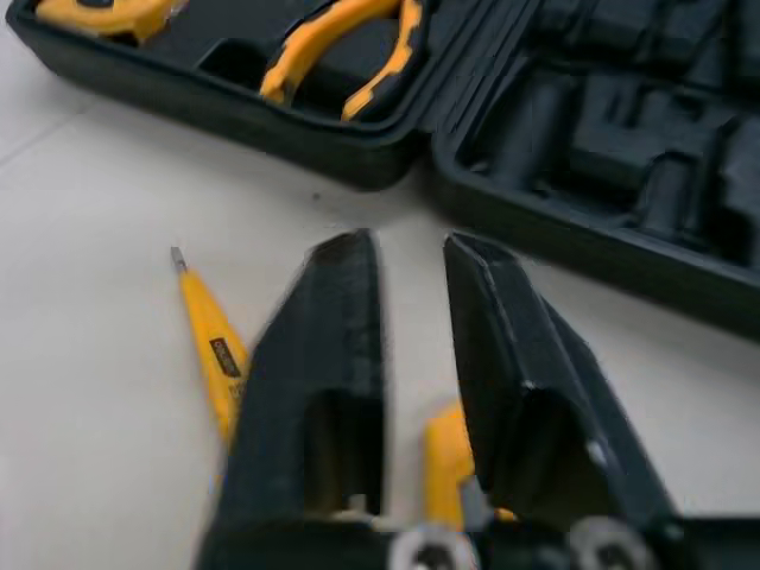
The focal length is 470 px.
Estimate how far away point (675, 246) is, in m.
0.14
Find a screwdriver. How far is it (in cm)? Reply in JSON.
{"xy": [222, 353], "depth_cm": 15.7}
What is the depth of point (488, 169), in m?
0.18
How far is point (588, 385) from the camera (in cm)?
5.9
